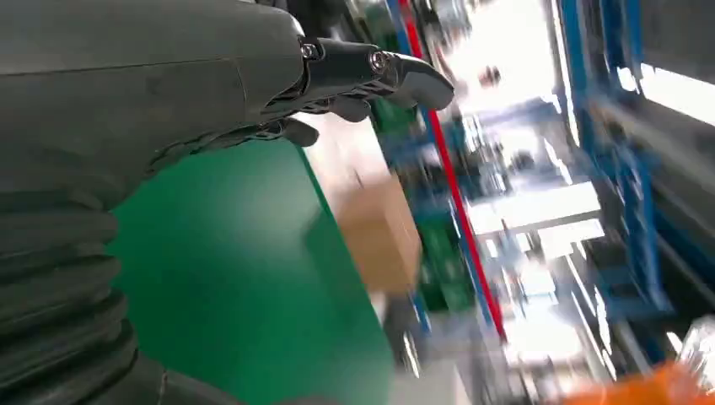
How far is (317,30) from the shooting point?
71.3 centimetres

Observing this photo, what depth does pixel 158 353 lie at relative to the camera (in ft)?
1.133
